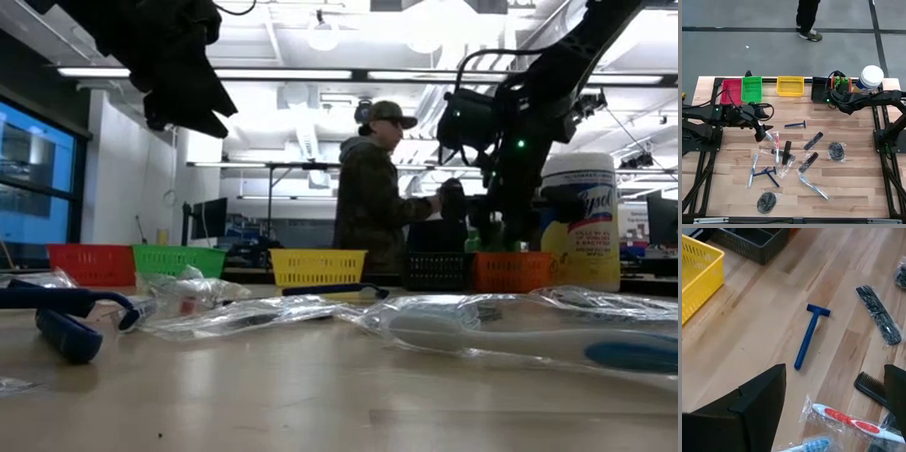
- Is the wrapped toothbrush at (847, 421) positioned to the left or right of the gripper in this frame?
- right
- Are the gripper fingertips closer than 80 millimetres to the blue razor at (808, 336)? (Y/N)
- N
- In the gripper frame, how far must I translate up or down so I'm aligned with the wrapped toothbrush at (847, 421)? Answer in millimeters.
- down by 126 millimetres
